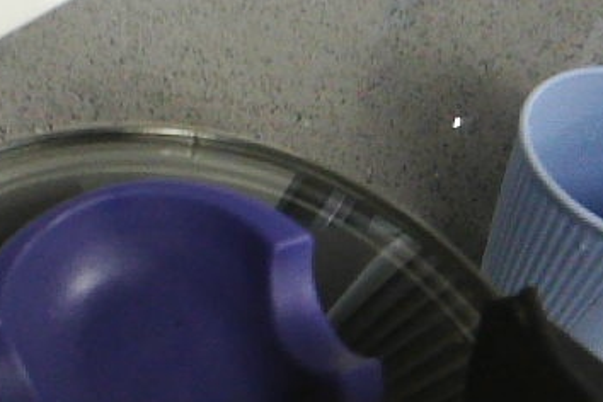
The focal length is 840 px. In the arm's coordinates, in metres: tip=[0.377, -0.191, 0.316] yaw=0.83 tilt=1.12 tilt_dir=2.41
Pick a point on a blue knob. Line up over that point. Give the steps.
Blue knob: at (160, 370)
Where the gripper would land: (214, 398)
Gap right in the image ≈ -0.008 m
Gap up in the image ≈ 0.004 m
Image right, in the arm's axes = (cos(yaw), sin(yaw)) = (cos(0.83), sin(0.83)) = (0.675, 0.738)
Image up, in the arm's axes = (-sin(yaw), cos(yaw)) = (-0.738, 0.675)
Move = gap right · image right + gap up · image up = -0.008 · (0.675, 0.738) + 0.004 · (-0.738, 0.675) = (-0.008, -0.003) m
Target = tip + move = (0.377, -0.191) + (-0.008, -0.003) = (0.369, -0.194) m
Length of the move = √((-0.008)² + (-0.003)²) = 0.009 m
Already lined up (within 0.02 m)? 0.009 < 0.02, so yes
